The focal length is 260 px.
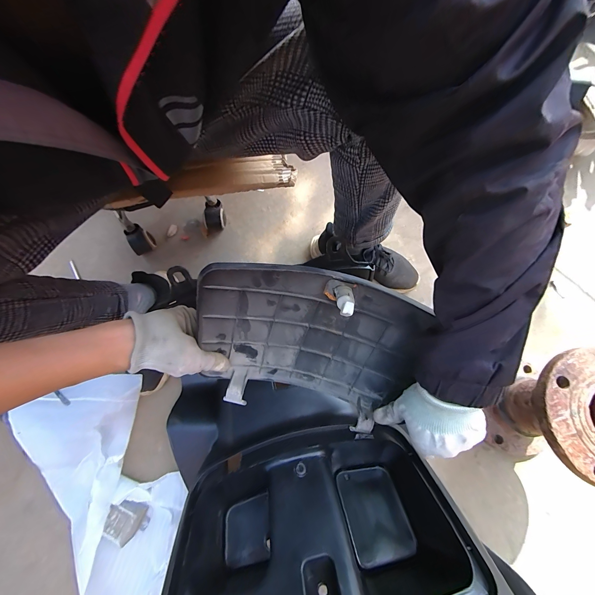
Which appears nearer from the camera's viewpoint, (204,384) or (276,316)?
(276,316)

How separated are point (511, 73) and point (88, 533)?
0.74 metres

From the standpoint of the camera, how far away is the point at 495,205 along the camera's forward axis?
0.529 ft

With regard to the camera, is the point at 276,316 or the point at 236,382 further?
the point at 236,382

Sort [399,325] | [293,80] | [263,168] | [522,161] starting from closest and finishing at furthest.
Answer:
[522,161], [293,80], [399,325], [263,168]

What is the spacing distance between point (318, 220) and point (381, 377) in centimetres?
43.2

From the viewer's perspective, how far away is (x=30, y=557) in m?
0.49

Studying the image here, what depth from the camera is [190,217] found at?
650 mm

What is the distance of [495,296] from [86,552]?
67.9 cm

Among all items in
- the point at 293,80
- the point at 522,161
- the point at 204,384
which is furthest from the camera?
the point at 204,384

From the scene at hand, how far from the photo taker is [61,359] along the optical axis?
229 mm

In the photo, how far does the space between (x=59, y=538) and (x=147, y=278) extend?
0.52 meters

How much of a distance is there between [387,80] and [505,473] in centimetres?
68.4

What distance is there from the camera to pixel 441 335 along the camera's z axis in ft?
0.72

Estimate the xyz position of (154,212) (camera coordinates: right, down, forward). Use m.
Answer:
(-0.343, -0.205, 0.637)

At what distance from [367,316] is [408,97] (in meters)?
0.22

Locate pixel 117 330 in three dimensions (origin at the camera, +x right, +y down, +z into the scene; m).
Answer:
(-0.174, 0.032, 0.256)

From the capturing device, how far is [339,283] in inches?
11.54

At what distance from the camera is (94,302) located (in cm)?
38.9

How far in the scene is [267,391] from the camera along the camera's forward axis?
0.41 metres

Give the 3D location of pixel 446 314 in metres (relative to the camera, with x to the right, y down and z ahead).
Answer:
(0.122, 0.014, 0.218)

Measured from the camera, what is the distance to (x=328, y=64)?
0.651ft

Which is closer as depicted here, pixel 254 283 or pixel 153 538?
pixel 254 283
